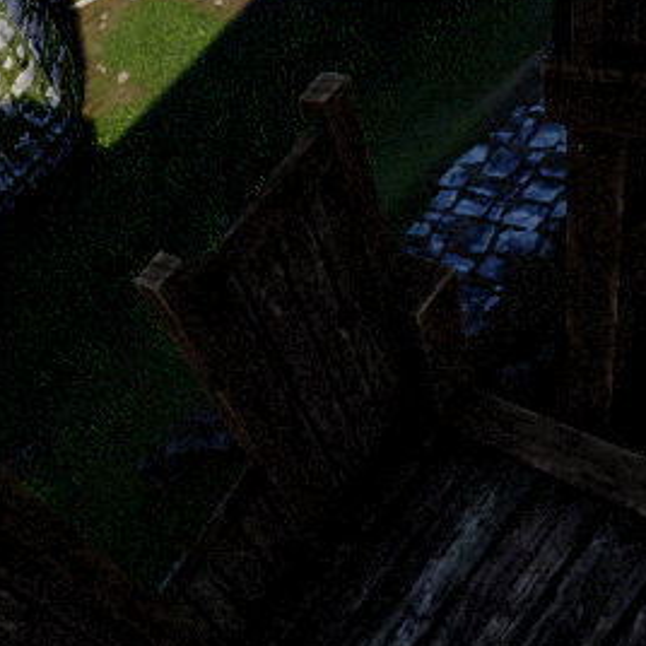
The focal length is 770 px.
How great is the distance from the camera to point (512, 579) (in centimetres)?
401

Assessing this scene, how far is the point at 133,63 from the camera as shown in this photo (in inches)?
776

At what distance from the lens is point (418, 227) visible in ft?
30.6

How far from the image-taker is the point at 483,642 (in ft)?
12.5

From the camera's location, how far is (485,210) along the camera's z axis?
9.08m

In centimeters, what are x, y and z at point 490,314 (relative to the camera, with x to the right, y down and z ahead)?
(161, 2, 826)

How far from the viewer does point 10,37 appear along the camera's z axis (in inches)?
647

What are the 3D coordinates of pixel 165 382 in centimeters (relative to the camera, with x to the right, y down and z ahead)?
(-234, 91, 1114)

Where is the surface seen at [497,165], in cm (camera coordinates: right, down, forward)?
(182, -159, 943)

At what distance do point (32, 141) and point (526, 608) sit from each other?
16.2 metres

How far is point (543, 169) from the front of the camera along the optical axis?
9.11 m

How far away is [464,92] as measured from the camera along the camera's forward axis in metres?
13.0

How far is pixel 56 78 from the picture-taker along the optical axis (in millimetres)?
18020
